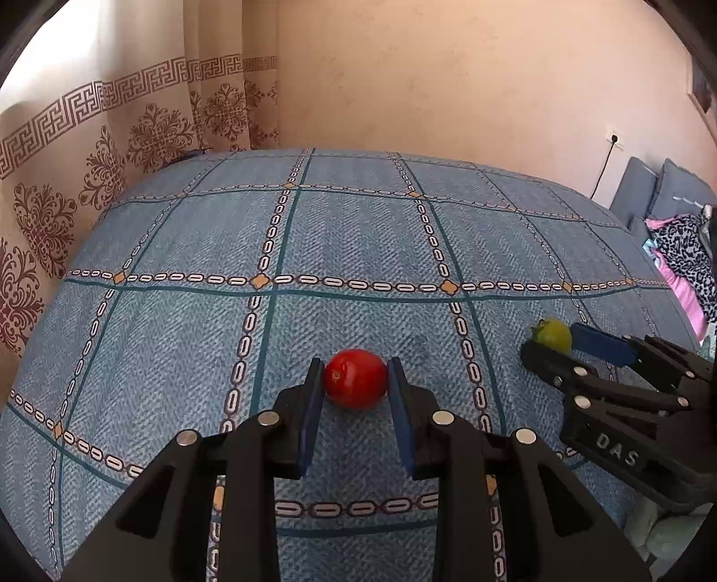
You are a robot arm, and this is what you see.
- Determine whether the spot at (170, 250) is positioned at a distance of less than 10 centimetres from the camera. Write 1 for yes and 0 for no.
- 0
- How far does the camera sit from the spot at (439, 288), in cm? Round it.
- 18 centimetres
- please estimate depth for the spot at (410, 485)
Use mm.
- 99 millimetres
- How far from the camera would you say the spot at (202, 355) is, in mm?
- 129 millimetres
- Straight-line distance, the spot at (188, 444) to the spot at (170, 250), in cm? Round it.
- 17 centimetres
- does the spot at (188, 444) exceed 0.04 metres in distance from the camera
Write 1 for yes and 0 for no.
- 1
